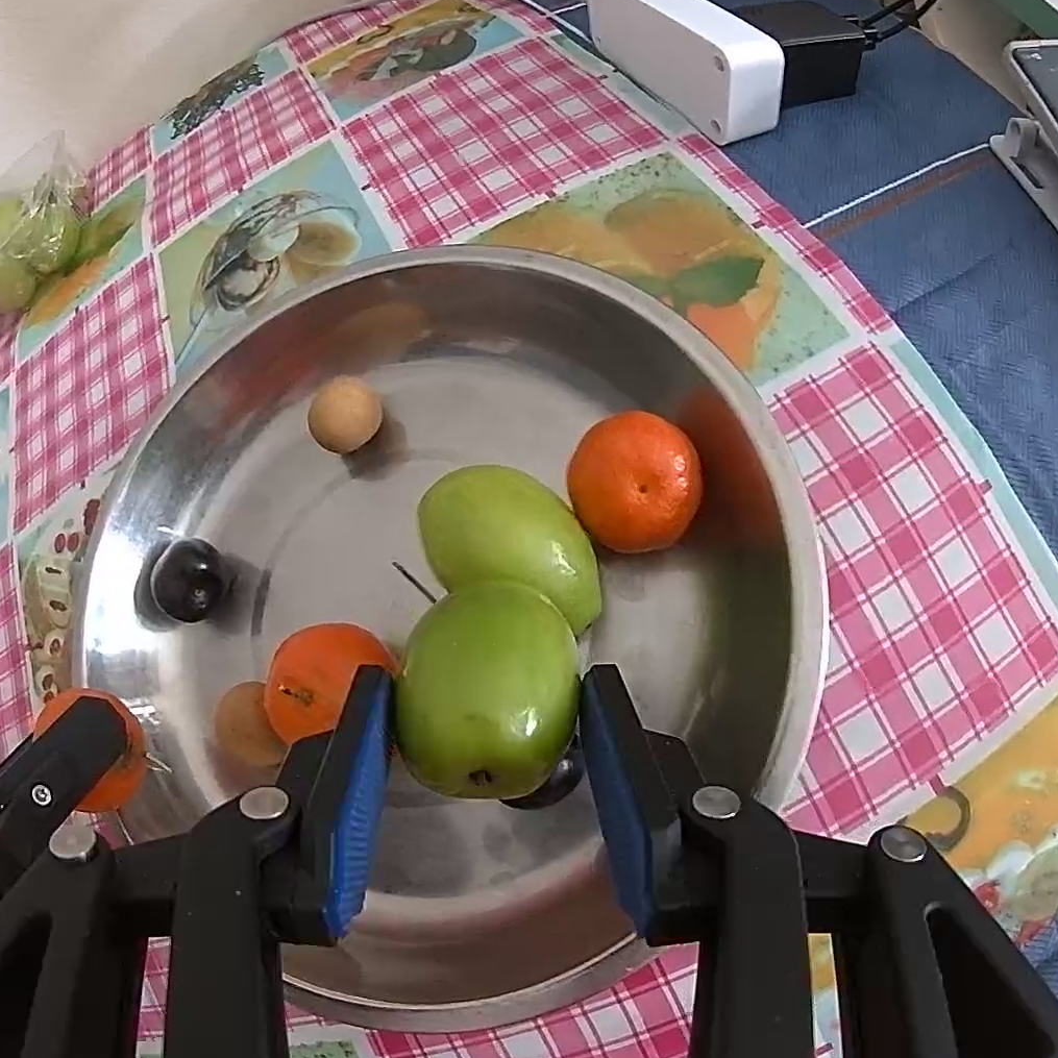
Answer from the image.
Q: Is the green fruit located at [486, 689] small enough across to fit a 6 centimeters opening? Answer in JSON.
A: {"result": true}
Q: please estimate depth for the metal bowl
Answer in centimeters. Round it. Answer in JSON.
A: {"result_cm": 15}
